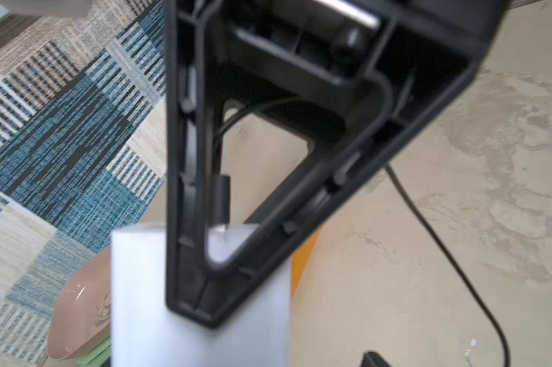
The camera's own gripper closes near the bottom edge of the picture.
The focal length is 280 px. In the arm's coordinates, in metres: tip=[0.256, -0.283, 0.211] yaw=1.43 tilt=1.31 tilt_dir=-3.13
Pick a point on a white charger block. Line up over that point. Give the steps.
White charger block: at (182, 363)
Where the gripper would land: (250, 365)
Offset right in the image ≈ 0.003 m
Offset up in the image ≈ -0.011 m
Image right, in the arm's axes = (cos(yaw), sin(yaw)) = (cos(1.43), sin(1.43)) = (0.140, 0.990)
Image up, in the arm's axes = (-sin(yaw), cos(yaw)) = (-0.990, 0.140)
Move = offset right × image right + offset up × image up = 0.003 × (0.140, 0.990) + (-0.011) × (-0.990, 0.140) = (0.011, 0.001) m
Target = tip + move = (0.256, -0.283) + (0.011, 0.001) = (0.267, -0.282) m
Length of the move = √(0.011² + 0.001²) = 0.011 m
Lined up before the move (within 0.02 m)? 0.011 < 0.02, so yes
